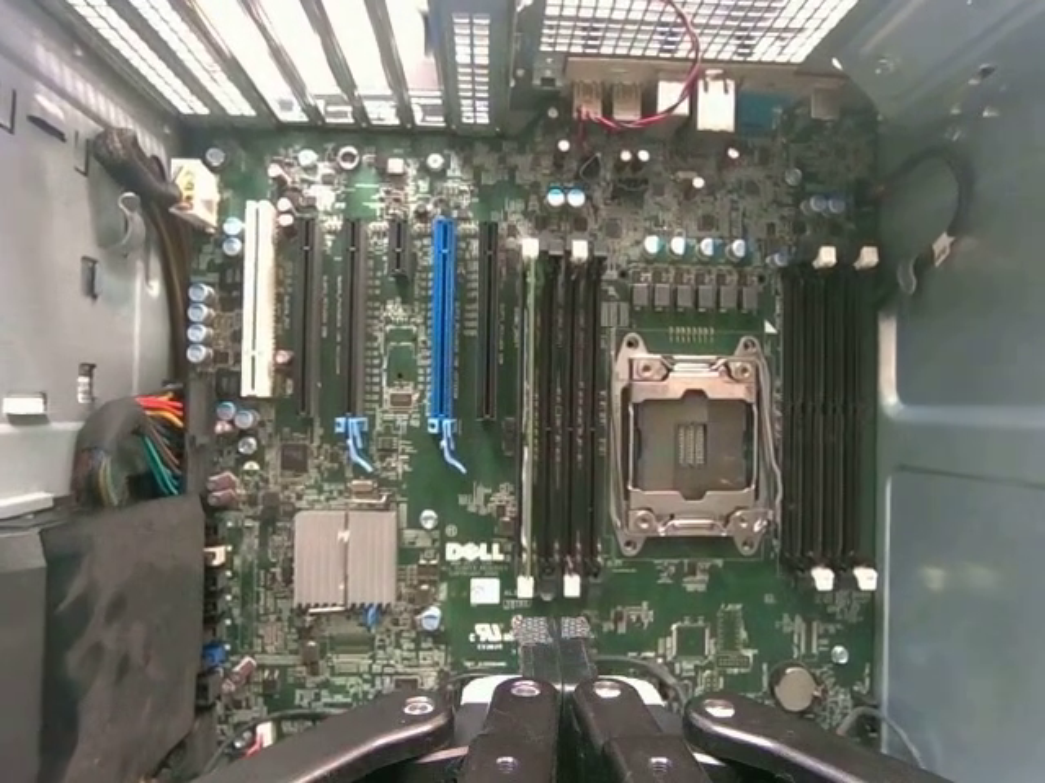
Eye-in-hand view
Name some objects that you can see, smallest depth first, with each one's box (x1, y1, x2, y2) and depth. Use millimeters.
black cable: [91, 127, 193, 378]; 229 mm
multicolored cable bundle: [72, 387, 185, 507]; 239 mm
black cable: [878, 144, 975, 281]; 257 mm
black cable: [199, 710, 340, 776]; 289 mm
green computer motherboard: [194, 106, 875, 724]; 297 mm
black cable: [594, 656, 687, 708]; 299 mm

